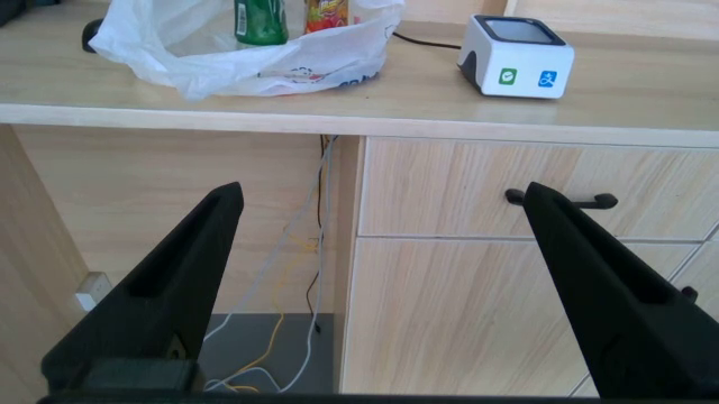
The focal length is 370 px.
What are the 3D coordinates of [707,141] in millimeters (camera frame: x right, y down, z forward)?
(374, -77, 386)

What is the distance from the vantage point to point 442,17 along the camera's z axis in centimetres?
72.7

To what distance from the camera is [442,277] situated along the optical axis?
0.515 meters

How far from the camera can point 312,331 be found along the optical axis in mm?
1206

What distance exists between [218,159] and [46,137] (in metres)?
0.392

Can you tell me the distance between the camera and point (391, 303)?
21.28 inches

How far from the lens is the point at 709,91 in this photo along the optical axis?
466 millimetres

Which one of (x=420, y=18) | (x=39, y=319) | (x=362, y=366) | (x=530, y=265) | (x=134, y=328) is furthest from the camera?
(x=39, y=319)

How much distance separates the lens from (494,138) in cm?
37.0

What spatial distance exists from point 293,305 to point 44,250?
69.8 cm

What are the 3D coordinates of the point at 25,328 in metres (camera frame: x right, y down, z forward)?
(-0.823, 0.283, 0.905)

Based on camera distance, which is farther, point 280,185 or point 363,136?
point 280,185

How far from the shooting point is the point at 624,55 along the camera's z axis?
1.867ft

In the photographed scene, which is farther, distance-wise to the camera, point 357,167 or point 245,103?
point 357,167

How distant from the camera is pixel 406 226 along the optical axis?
1.463 ft

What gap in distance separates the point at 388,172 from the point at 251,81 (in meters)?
0.164

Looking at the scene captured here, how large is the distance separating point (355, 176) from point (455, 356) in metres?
0.403

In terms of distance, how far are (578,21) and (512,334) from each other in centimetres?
66.5

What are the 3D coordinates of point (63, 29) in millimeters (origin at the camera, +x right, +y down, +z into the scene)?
(-437, -274, 537)

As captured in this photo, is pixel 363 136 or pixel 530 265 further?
pixel 530 265

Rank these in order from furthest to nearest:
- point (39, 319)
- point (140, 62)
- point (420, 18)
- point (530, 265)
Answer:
point (39, 319)
point (420, 18)
point (530, 265)
point (140, 62)

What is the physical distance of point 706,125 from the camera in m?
0.386

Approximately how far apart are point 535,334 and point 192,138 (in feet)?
2.701
